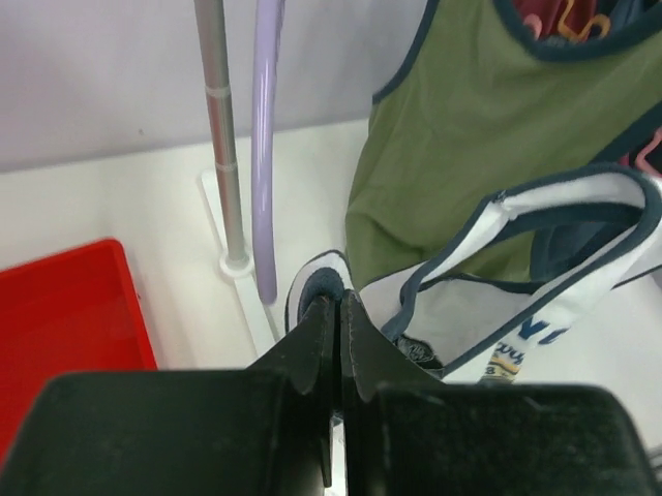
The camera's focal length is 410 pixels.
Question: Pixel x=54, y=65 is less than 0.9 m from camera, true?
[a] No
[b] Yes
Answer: [b]

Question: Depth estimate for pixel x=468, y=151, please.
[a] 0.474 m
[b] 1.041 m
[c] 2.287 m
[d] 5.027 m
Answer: [a]

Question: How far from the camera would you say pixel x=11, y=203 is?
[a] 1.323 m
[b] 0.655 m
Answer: [b]

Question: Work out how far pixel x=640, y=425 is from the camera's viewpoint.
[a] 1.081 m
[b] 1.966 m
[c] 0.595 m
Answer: [c]

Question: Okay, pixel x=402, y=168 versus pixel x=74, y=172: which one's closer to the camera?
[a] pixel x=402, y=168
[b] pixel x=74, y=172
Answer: [a]

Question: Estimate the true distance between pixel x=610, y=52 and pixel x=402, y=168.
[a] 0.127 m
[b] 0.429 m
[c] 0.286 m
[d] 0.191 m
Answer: [c]

